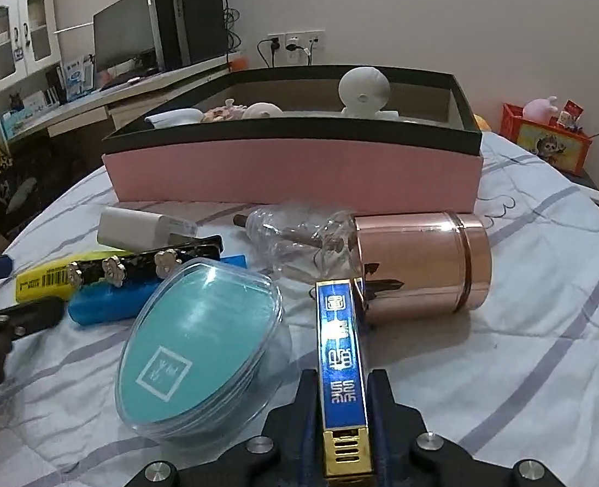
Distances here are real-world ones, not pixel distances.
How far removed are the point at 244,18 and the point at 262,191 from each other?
141.5 cm

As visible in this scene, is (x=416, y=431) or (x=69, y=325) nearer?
(x=416, y=431)

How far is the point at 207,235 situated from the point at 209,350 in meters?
0.112

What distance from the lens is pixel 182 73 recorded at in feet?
3.371

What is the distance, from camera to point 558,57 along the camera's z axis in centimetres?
85.0

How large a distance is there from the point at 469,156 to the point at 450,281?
0.276 ft

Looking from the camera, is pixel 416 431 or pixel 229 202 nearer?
pixel 416 431

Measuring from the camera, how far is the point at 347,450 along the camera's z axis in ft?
0.263

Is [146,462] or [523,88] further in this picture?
[523,88]

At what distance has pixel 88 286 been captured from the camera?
153mm

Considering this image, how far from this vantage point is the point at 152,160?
0.230 m

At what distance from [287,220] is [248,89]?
0.300 meters

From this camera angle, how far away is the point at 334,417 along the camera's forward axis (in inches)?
3.46

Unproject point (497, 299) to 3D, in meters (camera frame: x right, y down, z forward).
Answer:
(0.090, 0.024, 0.134)

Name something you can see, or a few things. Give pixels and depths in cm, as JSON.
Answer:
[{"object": "white figurine", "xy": [365, 92], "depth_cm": 24.9}, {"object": "copper canister", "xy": [422, 261], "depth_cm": 11.4}]

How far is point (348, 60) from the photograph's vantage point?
121.4cm

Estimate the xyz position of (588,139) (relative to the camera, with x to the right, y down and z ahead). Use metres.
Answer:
(0.970, -0.419, 0.813)

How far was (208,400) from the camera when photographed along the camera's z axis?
8.9cm
